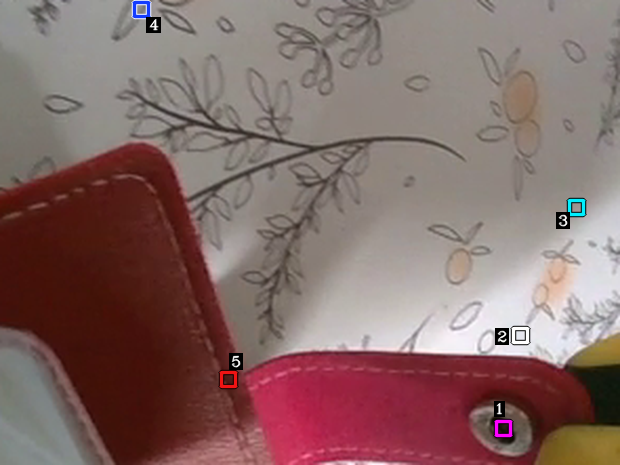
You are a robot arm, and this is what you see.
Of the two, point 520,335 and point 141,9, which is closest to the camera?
point 141,9

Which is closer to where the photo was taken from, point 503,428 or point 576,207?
point 503,428

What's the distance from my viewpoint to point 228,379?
approx. 11 centimeters

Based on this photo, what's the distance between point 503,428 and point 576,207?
approx. 11 centimeters

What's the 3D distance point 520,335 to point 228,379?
approx. 11 centimeters

